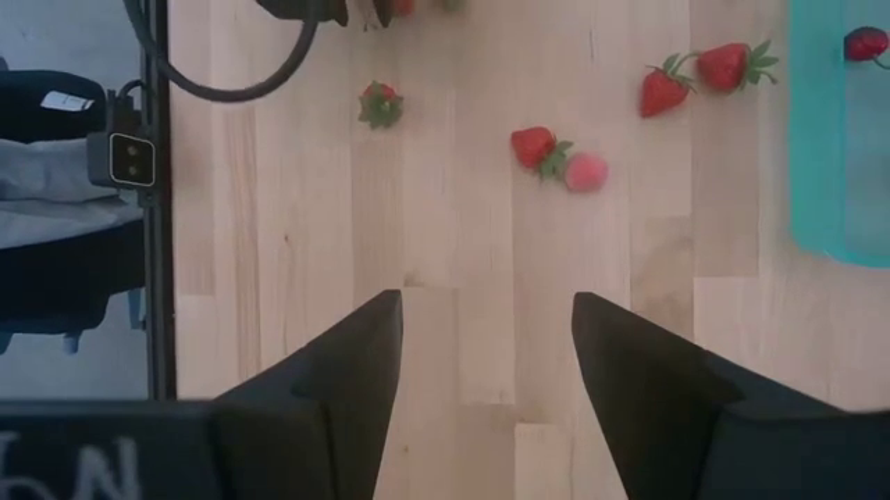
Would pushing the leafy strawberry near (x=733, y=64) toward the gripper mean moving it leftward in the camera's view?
yes
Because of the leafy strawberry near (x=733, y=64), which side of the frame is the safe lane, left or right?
left
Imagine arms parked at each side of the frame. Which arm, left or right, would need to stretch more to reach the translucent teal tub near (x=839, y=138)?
left
